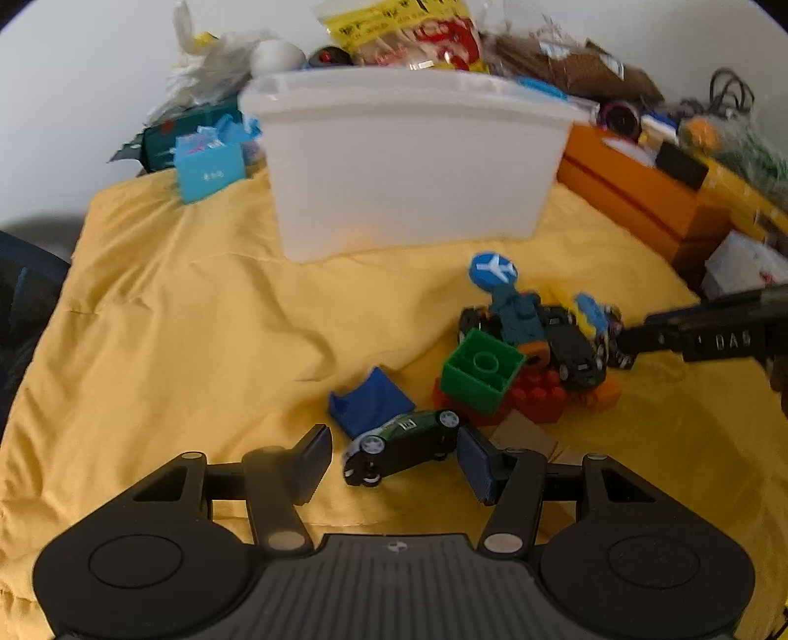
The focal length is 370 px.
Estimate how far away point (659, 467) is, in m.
0.170
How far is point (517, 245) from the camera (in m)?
0.318
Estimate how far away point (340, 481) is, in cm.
16.6
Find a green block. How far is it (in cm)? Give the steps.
Pixel: (480, 377)
Edge pixels: (461, 404), (498, 339)
Size in pixels = √((498 - 461)² + (404 - 339)²) = 75 px
True size ≈ 3.7 cm
Distance = focal length · true size / size in pixels = 370 · 3.7 / 75 = 18.3 cm
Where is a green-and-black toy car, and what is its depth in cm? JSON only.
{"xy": [402, 446], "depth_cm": 15.8}
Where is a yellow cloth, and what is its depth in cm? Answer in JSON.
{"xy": [173, 345], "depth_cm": 21.0}
